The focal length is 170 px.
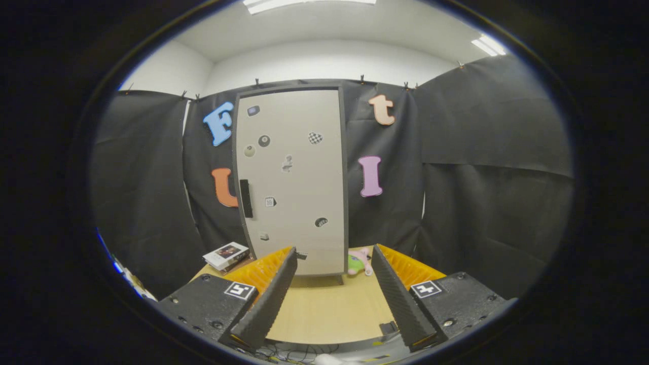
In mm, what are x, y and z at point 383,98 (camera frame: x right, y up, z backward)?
(448, 861, -1134)

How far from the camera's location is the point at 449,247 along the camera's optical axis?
1017mm

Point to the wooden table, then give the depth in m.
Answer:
(329, 309), 0.533 m

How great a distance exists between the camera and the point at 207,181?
1162 mm

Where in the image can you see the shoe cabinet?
[291,182]

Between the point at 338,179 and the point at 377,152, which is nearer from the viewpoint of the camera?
the point at 338,179

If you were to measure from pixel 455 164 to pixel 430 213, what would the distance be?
0.555 m

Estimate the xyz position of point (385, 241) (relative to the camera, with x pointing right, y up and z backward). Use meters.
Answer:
(0.497, -0.529, -1.352)

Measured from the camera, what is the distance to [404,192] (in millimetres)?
1295

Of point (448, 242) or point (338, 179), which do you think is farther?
point (448, 242)

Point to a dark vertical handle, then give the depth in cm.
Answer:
(246, 198), 54.4 cm

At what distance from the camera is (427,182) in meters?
1.276

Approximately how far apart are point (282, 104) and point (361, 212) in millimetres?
1042

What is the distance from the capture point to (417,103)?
1152mm

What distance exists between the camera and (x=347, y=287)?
688 mm

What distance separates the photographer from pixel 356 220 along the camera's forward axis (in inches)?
50.42

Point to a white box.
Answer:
(226, 255)

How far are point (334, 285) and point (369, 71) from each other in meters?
1.875

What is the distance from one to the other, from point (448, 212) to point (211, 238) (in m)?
2.121

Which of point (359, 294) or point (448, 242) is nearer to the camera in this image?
point (359, 294)

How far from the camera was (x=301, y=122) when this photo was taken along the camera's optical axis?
1.688 feet
